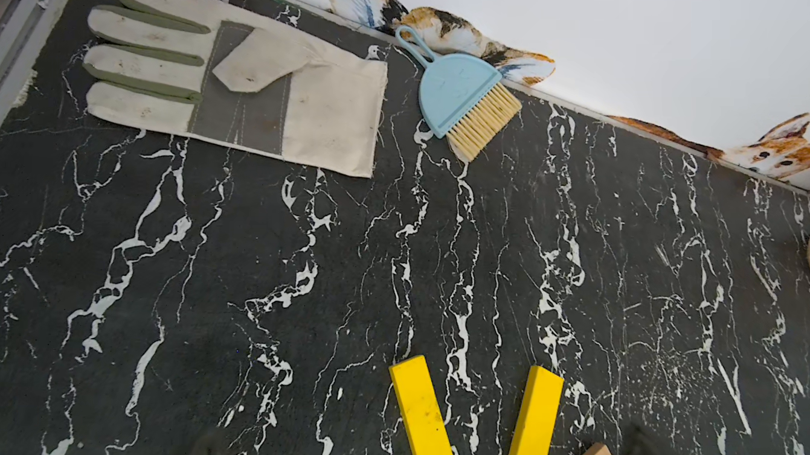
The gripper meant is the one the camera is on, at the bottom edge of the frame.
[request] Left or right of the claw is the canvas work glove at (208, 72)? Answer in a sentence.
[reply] To bring the tool in line with the canvas work glove at (208, 72), nudge it left.
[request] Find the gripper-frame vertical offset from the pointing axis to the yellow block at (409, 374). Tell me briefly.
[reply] It's 6.8 inches down.
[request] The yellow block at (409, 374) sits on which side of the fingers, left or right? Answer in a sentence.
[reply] Relative to the gripper, the yellow block at (409, 374) is on the left.
